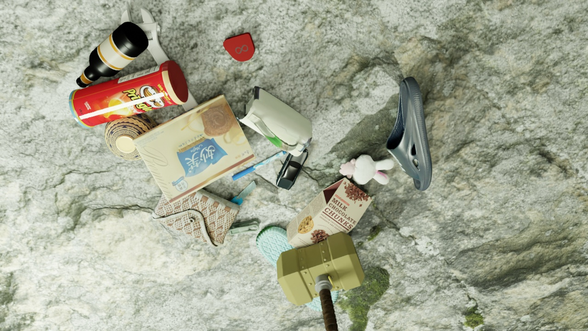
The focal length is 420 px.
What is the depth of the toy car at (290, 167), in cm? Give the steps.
Opposite edges: (306, 149), (285, 189)
Actual span across the view ≈ 10.4 cm
Span in the image = sqrt((306 - 285)^2 + (189 - 149)^2) = 45 px
Distance from the camera = focal length * actual span / span in the image = 420 * 10.4 / 45 = 97.1 cm
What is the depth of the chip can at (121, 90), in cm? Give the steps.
Opposite edges: (69, 108), (185, 79)
Actual span across the view ≈ 23.8 cm
Span in the image = sqrt((185 - 69)^2 + (108 - 79)^2) = 120 px
Distance from the camera = focal length * actual span / span in the image = 420 * 23.8 / 120 = 83.3 cm
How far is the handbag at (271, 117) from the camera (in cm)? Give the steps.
Opposite edges: (247, 103), (309, 144)
Actual span across the view ≈ 15.1 cm
Span in the image = sqrt((309 - 247)^2 + (144 - 103)^2) = 74 px
Distance from the camera = focal length * actual span / span in the image = 420 * 15.1 / 74 = 85.7 cm
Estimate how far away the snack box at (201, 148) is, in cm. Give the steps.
Opposite edges: (149, 171), (239, 123)
Actual span across the view ≈ 21.3 cm
Span in the image = sqrt((239 - 149)^2 + (171 - 123)^2) = 102 px
Distance from the camera = focal length * actual span / span in the image = 420 * 21.3 / 102 = 87.7 cm
